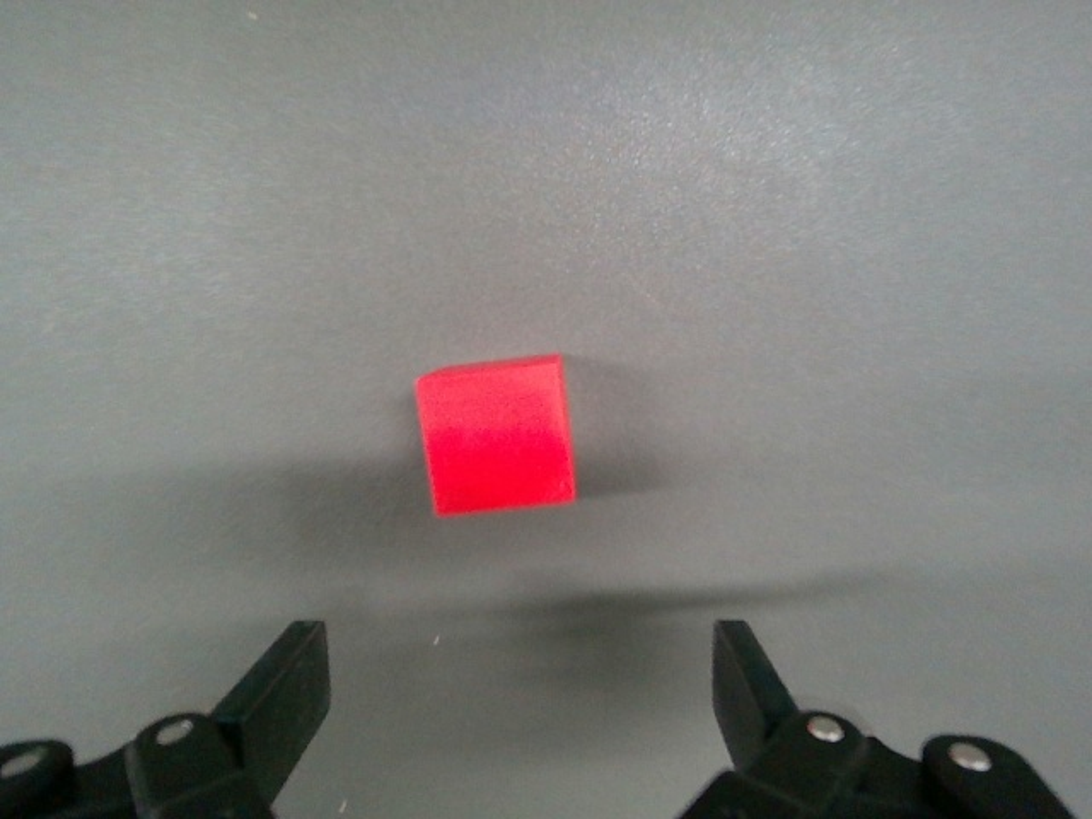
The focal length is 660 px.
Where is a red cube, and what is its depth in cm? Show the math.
Location: (495, 417)
Endpoints: (424, 444), (569, 427)
Apparent span = √((569 - 424)² + (444 - 427)²) = 146 px
Real span ≈ 3.4 cm
Distance = focal length · real span / apparent span = 660 · 3.4 / 146 = 15.4 cm
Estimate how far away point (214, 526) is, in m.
0.194
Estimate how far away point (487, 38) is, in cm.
17.8
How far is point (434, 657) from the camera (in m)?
0.197
